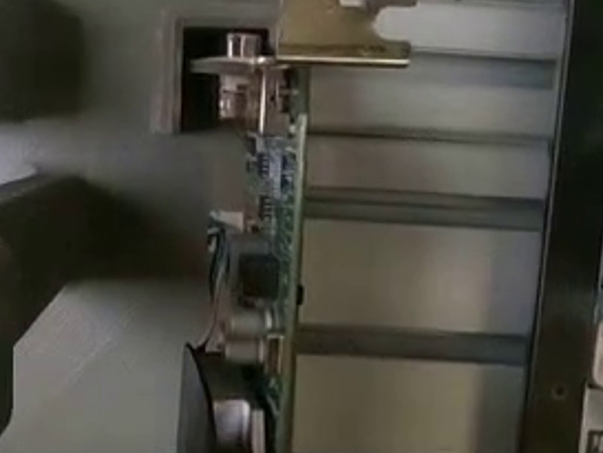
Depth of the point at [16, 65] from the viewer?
approximately 21.4 cm
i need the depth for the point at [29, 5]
approximately 22.2 cm
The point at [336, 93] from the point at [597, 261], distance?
approximately 8.3 cm
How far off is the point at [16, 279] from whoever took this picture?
approximately 11.5 cm
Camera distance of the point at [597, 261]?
approximately 24.2 cm
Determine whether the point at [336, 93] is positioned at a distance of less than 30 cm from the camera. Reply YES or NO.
YES
